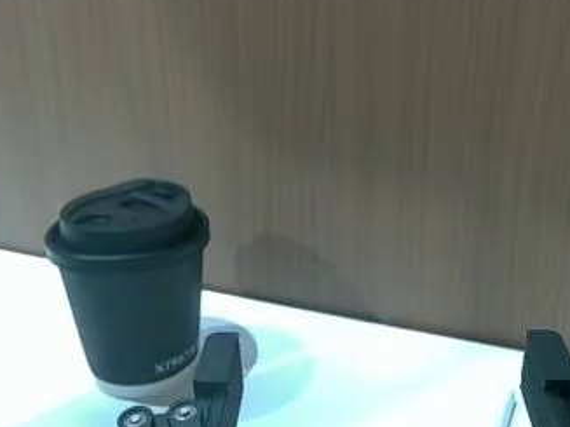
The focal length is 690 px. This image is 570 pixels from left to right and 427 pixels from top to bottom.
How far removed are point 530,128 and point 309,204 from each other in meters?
0.157

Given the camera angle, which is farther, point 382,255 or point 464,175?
point 382,255

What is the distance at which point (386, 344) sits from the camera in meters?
0.461

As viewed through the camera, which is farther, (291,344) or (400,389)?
(291,344)

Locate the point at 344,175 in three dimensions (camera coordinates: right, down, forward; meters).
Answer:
(0.040, -0.025, 0.453)

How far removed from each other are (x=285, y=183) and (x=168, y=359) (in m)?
0.143

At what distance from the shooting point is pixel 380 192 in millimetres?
447

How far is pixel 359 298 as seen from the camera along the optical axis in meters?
0.486

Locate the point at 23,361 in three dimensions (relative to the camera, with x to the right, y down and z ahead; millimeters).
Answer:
(-167, 95, 454)

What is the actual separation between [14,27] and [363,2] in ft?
0.874

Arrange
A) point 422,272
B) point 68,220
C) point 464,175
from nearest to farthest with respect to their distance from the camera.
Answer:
point 68,220 → point 464,175 → point 422,272

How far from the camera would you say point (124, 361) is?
397 millimetres

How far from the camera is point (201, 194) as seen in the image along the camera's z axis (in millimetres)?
504

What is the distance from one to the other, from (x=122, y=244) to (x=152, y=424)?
0.730 ft

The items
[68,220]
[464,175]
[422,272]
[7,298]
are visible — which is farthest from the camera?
[7,298]

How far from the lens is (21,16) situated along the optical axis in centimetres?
50.5

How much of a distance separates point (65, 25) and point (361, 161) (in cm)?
23.2

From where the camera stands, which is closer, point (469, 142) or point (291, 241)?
point (469, 142)

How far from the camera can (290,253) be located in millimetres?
494

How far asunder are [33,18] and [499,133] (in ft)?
1.105

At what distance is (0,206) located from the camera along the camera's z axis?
0.591 meters

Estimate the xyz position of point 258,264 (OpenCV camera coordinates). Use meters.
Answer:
(-0.018, 0.037, 0.510)

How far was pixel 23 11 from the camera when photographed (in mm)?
502
